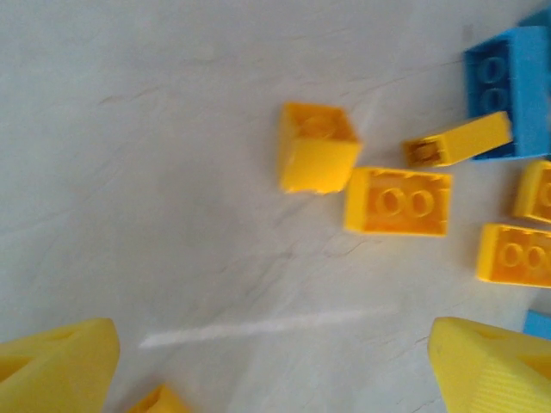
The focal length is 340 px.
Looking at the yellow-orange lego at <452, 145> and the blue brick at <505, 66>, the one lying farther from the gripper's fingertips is the blue brick.
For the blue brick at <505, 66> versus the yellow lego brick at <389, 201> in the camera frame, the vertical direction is up.
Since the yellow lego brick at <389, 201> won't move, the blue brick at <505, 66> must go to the left in the image to meet it.
